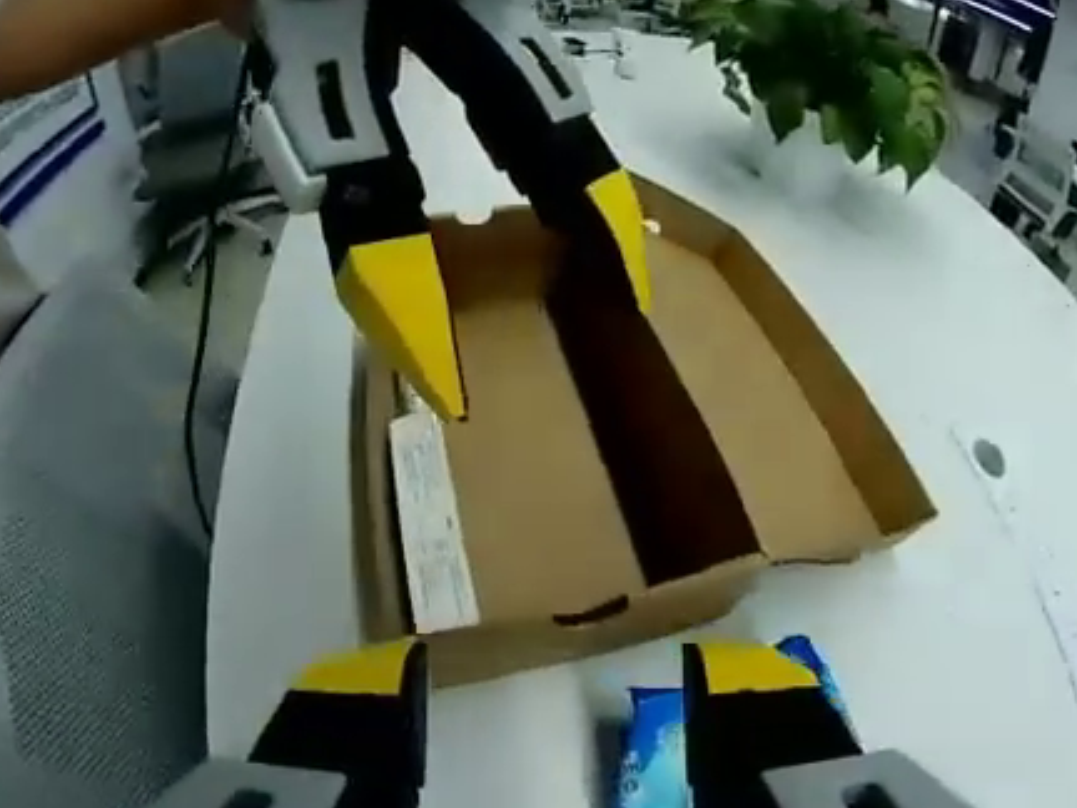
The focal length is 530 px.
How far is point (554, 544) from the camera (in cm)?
29.2
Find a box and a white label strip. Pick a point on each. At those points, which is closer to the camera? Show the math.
Box: pixel (627, 437), depth ≈ 31.9 cm
White label strip: pixel (427, 524), depth ≈ 23.0 cm
Compare the depths: 23.0 < 31.9
Answer: white label strip
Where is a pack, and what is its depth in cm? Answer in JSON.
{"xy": [661, 806], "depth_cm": 17.5}
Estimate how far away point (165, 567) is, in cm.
27.5
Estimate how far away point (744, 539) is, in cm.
21.0
